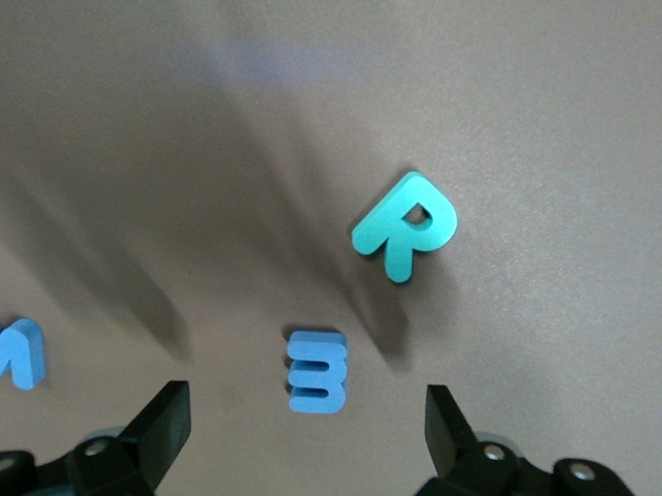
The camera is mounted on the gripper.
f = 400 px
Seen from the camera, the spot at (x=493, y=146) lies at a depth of 5 in.
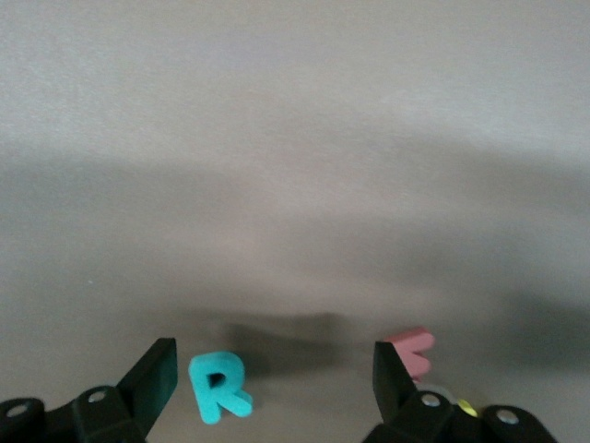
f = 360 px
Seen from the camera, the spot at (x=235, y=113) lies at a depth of 6 in.
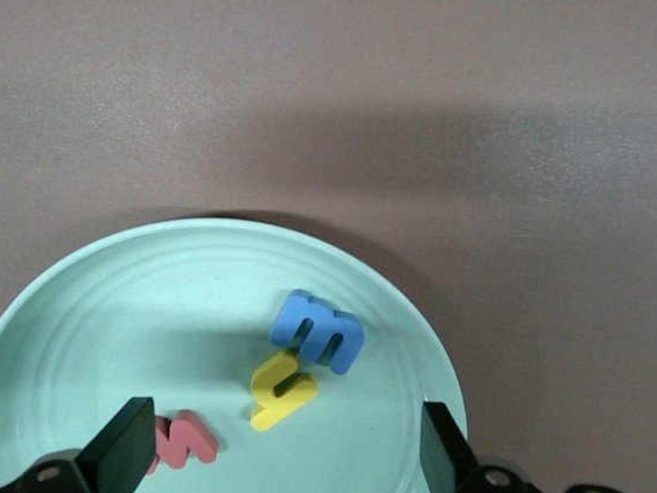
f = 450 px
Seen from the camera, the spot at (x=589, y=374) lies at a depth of 8 in.
